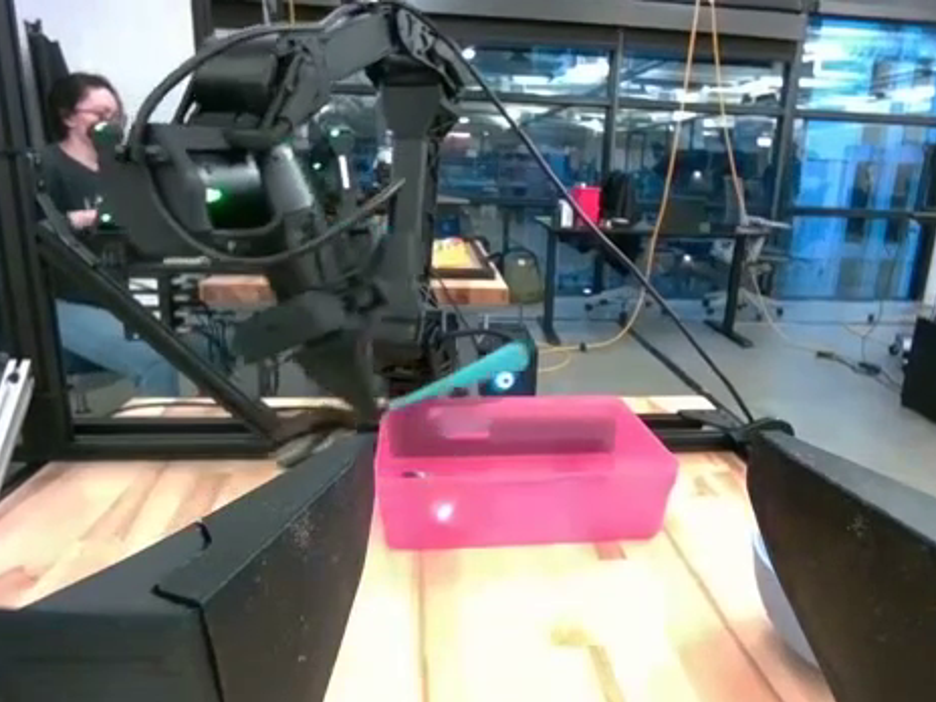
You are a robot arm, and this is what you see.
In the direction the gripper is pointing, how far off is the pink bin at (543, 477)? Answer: 36.7 cm
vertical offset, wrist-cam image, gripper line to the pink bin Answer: down: 22.1 cm
